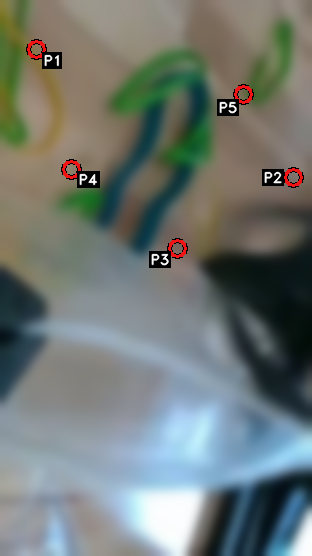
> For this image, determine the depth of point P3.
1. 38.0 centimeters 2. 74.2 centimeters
1
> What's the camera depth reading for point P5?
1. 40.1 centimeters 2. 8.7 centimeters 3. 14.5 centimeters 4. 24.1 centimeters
1
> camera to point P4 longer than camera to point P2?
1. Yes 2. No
2
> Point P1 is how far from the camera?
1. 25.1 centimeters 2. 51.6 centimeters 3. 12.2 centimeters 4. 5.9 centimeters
1
